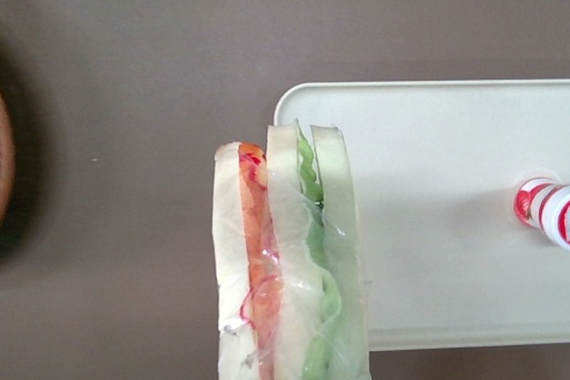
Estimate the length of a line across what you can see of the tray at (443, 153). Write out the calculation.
Actual size ≈ 26.6 cm
Edges: (473, 81), (477, 344)
Size in the image = √((477 − 473)² + (344 − 81)²) = 263 px
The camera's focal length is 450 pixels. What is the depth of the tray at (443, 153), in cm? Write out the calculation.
Distance = focal length × actual size ÷ size in the image = 450 × 26.6 ÷ 263 = 45.5 cm
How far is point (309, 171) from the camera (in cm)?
15.4
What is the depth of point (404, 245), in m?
0.444
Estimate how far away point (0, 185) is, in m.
0.361
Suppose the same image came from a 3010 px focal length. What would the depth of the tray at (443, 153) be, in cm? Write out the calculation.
Distance = focal length × actual size ÷ size in the image = 3010 × 26.6 ÷ 263 = 304.4 cm
